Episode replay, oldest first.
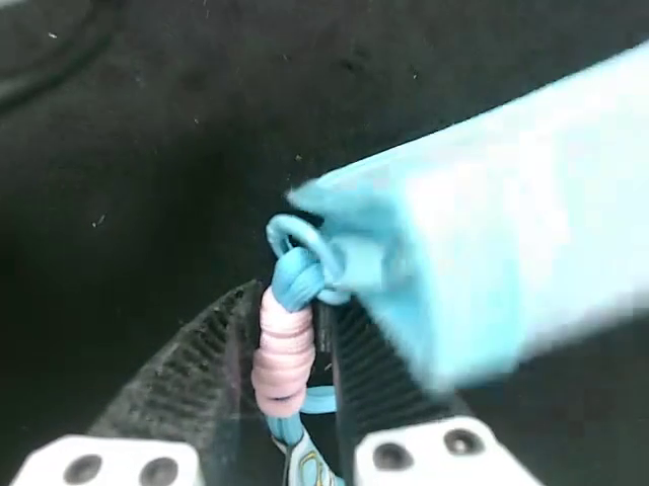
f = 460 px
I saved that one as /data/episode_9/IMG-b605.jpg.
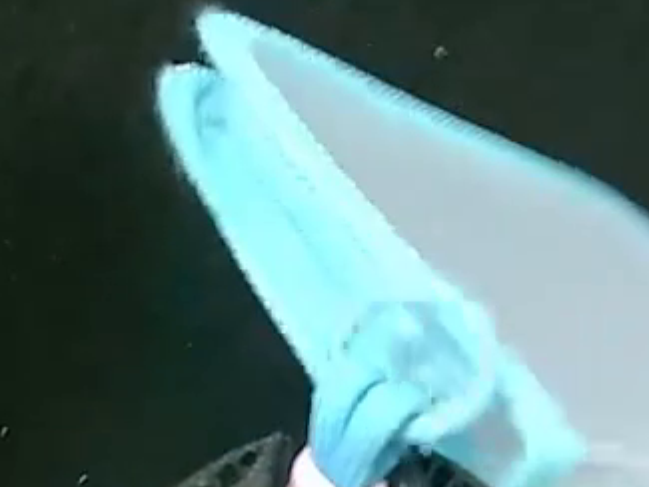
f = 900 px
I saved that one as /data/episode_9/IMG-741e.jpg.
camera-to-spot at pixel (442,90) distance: 12.8 inches
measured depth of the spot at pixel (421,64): 12.8 inches
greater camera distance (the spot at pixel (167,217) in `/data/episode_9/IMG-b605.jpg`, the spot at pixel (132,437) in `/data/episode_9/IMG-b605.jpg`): the spot at pixel (167,217) in `/data/episode_9/IMG-b605.jpg`
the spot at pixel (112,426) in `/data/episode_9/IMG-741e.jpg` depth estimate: 11.0 inches
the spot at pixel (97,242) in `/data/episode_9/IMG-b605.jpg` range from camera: 5.8 inches
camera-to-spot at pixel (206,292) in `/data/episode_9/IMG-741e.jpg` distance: 11.6 inches
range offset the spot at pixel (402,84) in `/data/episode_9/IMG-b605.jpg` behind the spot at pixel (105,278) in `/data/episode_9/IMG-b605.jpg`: 1.2 inches
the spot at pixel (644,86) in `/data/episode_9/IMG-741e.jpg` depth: 13.3 inches
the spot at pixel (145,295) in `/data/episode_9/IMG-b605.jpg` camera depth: 5.8 inches
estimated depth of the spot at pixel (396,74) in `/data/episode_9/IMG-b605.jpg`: 7.0 inches
